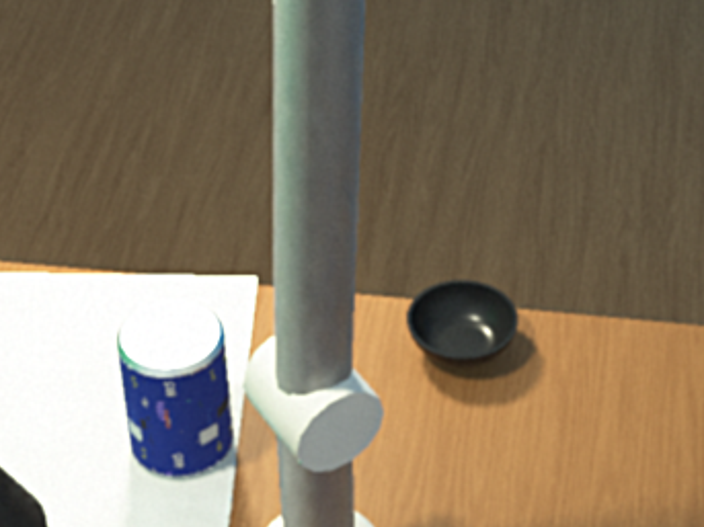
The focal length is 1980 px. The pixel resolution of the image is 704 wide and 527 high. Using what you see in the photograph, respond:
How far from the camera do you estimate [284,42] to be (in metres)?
1.032

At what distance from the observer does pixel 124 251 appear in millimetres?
2855

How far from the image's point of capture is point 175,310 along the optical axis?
1.379 m

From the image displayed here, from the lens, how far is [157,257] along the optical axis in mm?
2845

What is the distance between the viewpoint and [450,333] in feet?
4.955

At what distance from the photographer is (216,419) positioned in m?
1.387

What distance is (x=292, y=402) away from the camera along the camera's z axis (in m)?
1.194
